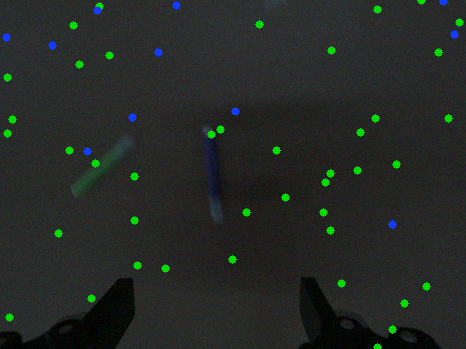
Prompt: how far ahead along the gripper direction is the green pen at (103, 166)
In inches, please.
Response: The green pen at (103, 166) is 9.4 in ahead.

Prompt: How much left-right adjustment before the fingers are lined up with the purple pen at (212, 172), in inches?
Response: Roughly 0.8 in left for the purple pen at (212, 172).

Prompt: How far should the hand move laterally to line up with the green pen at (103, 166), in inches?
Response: About 7.0 in left, I think.

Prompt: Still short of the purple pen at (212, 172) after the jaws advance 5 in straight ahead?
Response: yes

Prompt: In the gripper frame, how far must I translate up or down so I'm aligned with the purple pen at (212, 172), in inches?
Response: A correction of 2.0 in up.

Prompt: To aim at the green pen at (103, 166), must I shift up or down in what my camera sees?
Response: Move the hand up.

